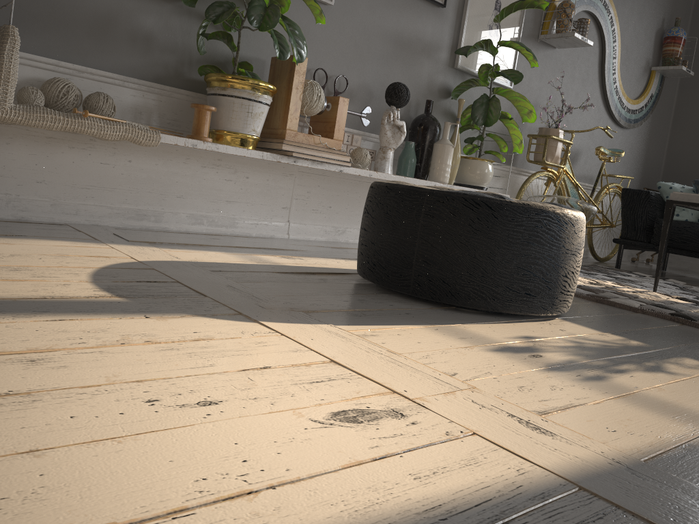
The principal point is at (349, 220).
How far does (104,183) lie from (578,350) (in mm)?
1851

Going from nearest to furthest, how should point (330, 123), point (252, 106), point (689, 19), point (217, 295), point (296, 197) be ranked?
1. point (217, 295)
2. point (252, 106)
3. point (330, 123)
4. point (296, 197)
5. point (689, 19)

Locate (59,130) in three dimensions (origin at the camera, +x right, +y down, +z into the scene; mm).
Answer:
(-961, -299, 2003)

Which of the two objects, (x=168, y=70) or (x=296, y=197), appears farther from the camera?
(x=296, y=197)

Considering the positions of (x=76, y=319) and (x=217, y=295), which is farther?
(x=217, y=295)

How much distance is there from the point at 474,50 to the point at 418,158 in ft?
2.34

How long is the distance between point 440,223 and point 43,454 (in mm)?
1269

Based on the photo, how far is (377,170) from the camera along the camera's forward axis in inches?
122

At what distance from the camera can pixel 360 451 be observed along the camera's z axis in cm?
72

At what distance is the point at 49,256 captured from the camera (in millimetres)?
1612

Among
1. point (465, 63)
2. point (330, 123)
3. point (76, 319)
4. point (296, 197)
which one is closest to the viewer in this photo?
point (76, 319)

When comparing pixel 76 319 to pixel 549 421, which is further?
pixel 76 319

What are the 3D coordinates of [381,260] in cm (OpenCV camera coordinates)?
(10, 12, 184)

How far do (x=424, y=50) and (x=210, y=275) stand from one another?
224 centimetres

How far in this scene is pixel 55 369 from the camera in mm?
836

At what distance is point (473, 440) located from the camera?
81cm

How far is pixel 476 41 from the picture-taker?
12.1 ft

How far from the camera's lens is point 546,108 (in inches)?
160

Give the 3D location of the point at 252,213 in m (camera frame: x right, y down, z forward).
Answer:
(-0.46, -0.04, 2.86)

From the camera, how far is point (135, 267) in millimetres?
1646

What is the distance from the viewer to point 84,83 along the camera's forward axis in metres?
2.29

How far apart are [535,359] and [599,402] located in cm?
24

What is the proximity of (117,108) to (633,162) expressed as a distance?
4515mm
